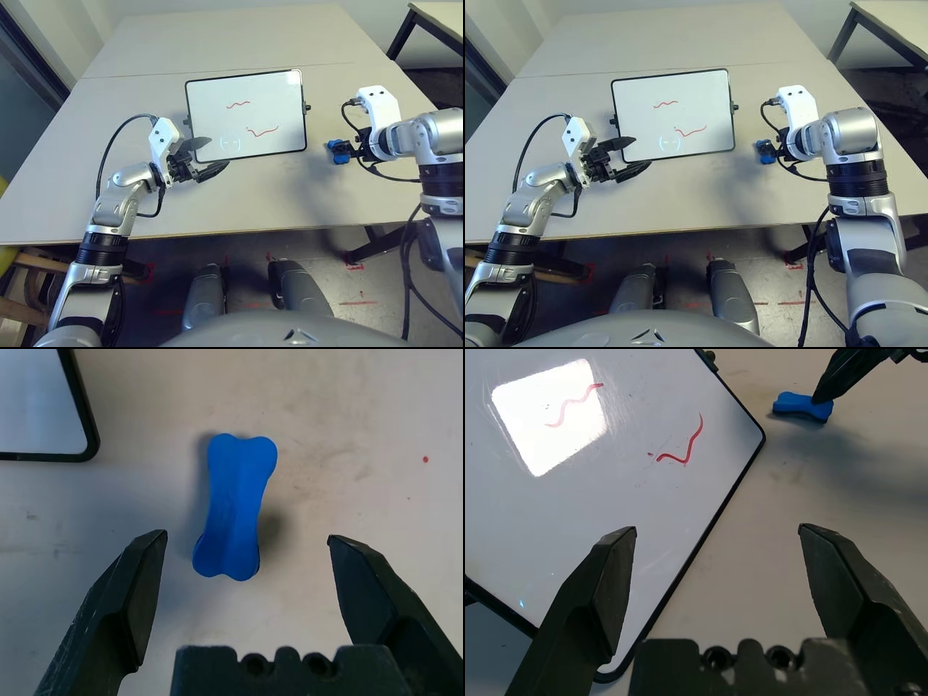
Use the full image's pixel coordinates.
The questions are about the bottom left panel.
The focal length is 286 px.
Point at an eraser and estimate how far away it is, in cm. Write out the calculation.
Pixel: (235, 516)
Endpoints: (225, 574), (244, 439)
Apparent size = √((244 - 225)² + (574 - 439)²) = 136 px
Actual size ≈ 6.4 cm
Distance from the camera = focal length × actual size / apparent size = 286 × 6.4 / 136 = 13.5 cm
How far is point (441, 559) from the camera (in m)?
0.15
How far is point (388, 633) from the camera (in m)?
0.08
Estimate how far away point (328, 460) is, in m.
0.15
